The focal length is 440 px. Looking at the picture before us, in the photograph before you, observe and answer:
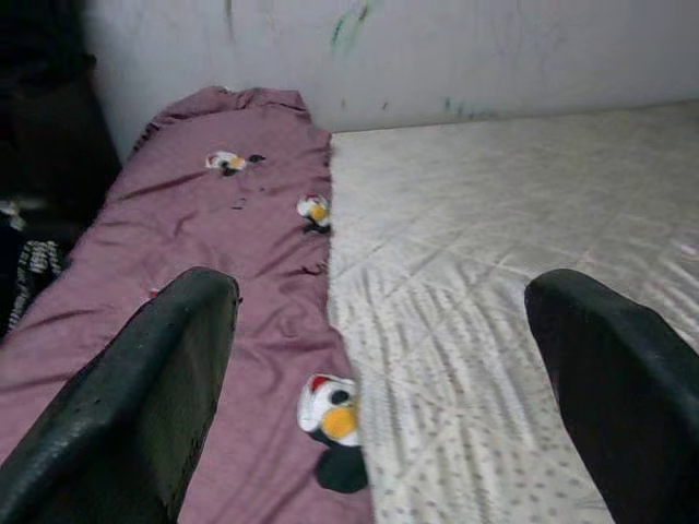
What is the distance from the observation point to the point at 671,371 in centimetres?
6.3

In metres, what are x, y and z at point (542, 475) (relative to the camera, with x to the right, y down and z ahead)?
(0.186, 0.209, 0.429)

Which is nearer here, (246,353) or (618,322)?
(618,322)

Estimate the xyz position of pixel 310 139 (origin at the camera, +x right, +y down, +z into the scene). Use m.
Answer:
(-0.097, -0.297, 1.101)

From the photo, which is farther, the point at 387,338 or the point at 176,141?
the point at 176,141

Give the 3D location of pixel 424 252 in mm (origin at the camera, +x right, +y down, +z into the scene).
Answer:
(126, -11, 755)

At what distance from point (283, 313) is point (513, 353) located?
29.8 centimetres

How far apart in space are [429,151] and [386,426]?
81.5 cm

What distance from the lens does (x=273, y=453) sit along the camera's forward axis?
43.7 centimetres

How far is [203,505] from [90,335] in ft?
1.07

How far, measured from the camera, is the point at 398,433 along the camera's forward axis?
47.6 centimetres

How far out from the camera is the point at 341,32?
118.1 cm

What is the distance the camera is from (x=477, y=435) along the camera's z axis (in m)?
0.47

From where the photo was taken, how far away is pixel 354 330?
0.61 metres

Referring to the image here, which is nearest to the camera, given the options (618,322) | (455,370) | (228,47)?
(618,322)

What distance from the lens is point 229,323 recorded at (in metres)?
0.10

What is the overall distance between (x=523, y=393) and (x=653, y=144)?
2.990 ft

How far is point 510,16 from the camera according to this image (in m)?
1.19

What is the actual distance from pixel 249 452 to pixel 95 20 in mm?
1180

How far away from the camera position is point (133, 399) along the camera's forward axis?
5.7 centimetres

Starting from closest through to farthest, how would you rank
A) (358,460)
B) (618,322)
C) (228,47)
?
(618,322), (358,460), (228,47)

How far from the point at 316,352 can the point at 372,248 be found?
0.925 feet

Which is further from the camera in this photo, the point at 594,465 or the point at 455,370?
the point at 455,370
